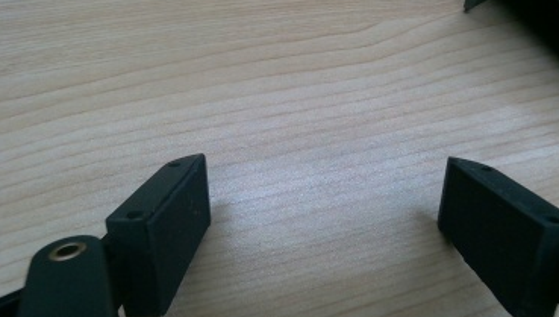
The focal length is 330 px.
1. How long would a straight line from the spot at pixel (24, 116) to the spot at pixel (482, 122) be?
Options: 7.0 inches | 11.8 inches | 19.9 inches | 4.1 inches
7.0 inches
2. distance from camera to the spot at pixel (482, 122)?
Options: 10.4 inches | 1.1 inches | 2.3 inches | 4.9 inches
4.9 inches
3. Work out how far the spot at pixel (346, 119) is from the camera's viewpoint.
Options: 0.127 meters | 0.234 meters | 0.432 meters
0.127 meters
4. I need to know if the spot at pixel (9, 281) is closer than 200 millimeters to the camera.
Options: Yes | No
Yes
